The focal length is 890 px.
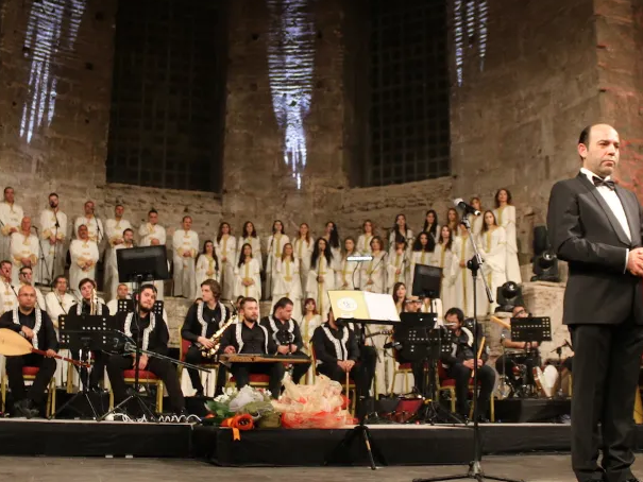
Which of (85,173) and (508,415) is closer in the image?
(508,415)

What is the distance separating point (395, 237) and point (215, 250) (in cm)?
304

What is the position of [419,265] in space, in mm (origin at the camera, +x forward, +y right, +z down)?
(10809, 1194, 306)

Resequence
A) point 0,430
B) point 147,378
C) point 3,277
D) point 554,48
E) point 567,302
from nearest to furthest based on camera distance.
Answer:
point 567,302 < point 0,430 < point 147,378 < point 3,277 < point 554,48

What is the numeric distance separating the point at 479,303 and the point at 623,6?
523cm

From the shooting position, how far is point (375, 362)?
31.4 ft

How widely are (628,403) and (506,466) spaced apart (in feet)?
7.32

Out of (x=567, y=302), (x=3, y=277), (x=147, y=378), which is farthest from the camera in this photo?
(x=3, y=277)

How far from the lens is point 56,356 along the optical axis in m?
8.27

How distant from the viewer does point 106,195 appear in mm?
15926

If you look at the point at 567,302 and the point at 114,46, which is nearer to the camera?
the point at 567,302

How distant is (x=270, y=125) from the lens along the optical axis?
55.3 ft

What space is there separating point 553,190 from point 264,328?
5672 mm

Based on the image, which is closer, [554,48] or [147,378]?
[147,378]

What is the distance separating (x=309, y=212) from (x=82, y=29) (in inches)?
211

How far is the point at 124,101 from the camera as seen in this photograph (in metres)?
17.2

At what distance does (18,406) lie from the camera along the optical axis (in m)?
7.90

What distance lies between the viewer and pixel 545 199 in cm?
1418

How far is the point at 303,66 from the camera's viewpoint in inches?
672

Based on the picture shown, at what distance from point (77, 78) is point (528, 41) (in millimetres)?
7992

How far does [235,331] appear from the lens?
29.4 feet

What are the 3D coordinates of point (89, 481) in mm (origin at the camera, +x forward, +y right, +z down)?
(4257, -1121, 1165)

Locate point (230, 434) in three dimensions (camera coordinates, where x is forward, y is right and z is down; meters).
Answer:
(5.70, -0.59, 1.26)
